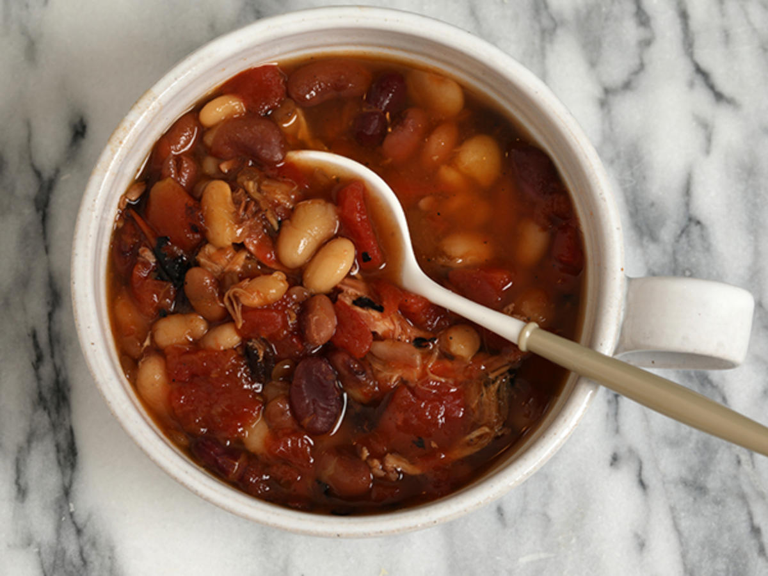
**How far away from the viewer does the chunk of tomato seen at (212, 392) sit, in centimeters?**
25.1 cm

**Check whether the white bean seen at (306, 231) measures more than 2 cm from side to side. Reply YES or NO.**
NO

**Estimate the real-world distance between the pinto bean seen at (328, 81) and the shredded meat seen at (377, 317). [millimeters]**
56 mm

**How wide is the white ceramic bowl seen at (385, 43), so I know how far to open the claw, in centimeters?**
11.5 cm

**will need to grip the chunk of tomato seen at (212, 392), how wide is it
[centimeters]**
2.1 cm

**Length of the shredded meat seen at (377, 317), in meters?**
0.024 m

